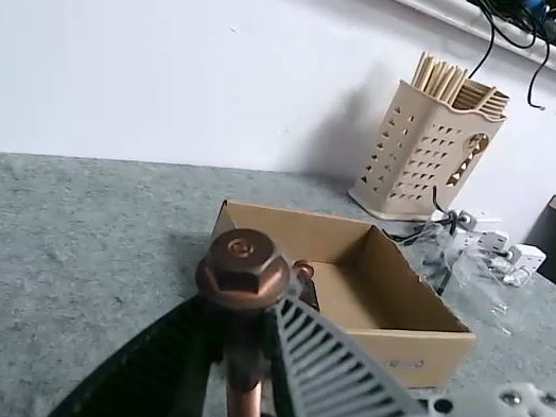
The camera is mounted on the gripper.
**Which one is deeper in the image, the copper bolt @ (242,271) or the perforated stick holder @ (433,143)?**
perforated stick holder

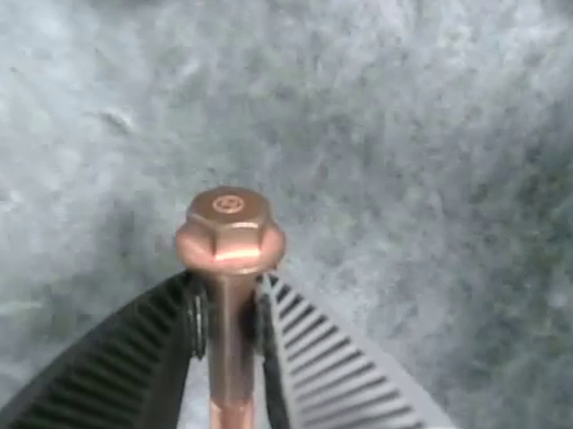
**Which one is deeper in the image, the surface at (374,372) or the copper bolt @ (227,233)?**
copper bolt @ (227,233)

